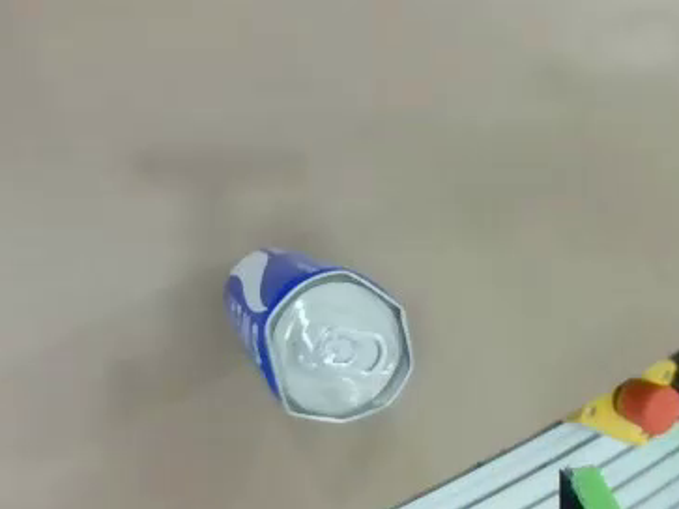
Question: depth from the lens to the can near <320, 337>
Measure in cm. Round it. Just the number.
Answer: 21

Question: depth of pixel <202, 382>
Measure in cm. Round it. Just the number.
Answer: 34

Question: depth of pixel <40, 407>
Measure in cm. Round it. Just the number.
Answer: 32

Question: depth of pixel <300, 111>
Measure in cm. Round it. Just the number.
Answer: 34

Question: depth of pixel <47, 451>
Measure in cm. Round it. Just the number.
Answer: 32

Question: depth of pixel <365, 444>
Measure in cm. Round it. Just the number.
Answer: 36

